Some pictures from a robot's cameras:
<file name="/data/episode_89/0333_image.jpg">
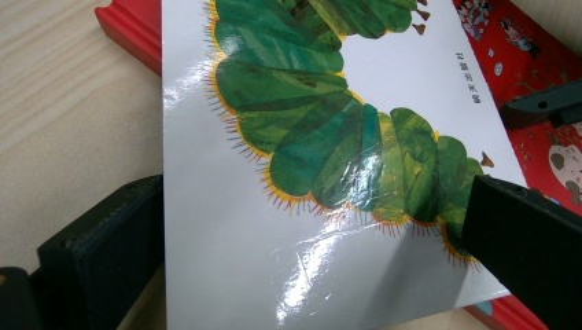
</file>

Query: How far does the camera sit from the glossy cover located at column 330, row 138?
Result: 93 mm
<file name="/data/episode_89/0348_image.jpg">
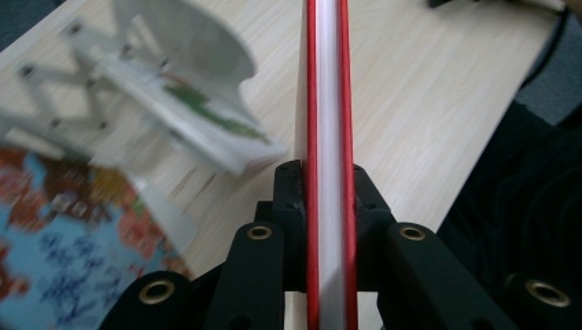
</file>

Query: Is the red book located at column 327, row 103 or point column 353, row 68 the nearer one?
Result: The red book located at column 327, row 103
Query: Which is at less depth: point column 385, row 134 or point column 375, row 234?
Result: Point column 375, row 234
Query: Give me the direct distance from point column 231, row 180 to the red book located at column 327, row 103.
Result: 296 mm
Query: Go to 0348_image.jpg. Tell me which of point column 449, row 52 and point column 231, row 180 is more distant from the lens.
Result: Point column 449, row 52
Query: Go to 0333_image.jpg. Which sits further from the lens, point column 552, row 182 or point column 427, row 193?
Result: Point column 552, row 182
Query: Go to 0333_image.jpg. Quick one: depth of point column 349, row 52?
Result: 108 mm
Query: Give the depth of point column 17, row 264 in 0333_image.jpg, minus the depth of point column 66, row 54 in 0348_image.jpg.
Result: -323 mm
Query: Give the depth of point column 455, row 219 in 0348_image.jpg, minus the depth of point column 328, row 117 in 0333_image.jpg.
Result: 360 mm
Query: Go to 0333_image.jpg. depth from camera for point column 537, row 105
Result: 116 mm
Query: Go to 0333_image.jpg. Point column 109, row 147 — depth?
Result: 98 mm
